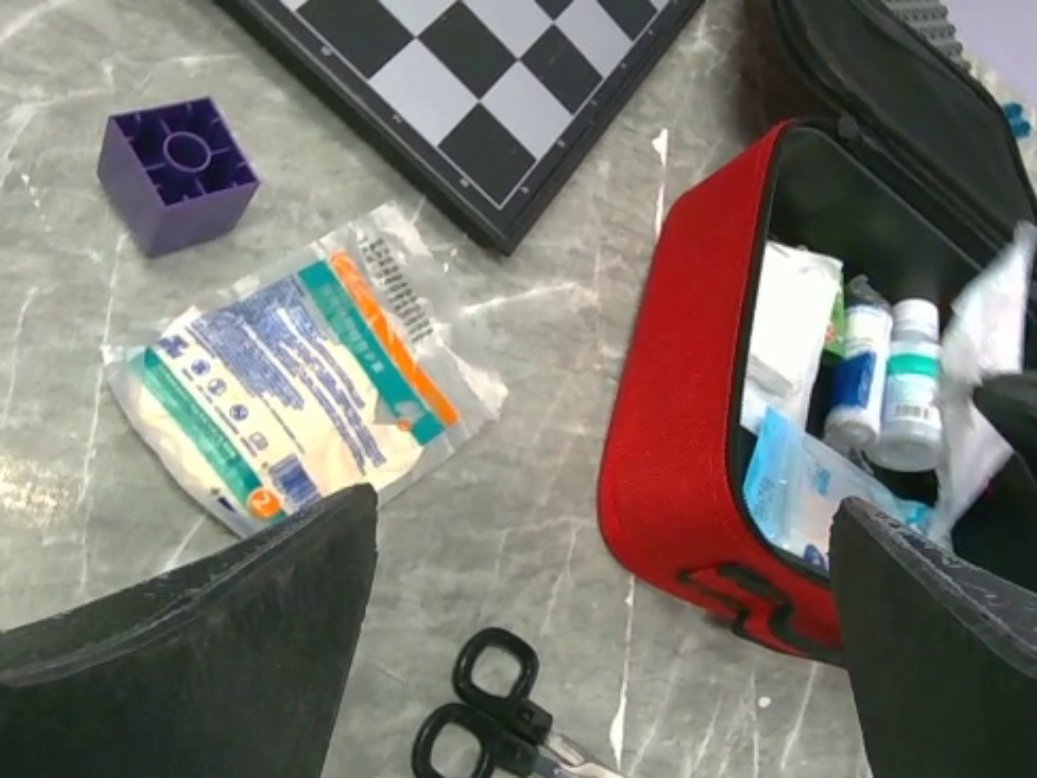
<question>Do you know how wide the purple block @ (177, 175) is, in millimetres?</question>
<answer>44 mm</answer>
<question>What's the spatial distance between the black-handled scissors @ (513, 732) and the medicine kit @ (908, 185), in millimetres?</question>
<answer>329 mm</answer>
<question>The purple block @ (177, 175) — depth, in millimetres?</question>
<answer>257 mm</answer>
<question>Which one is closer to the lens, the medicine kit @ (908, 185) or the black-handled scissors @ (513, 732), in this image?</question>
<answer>the black-handled scissors</answer>
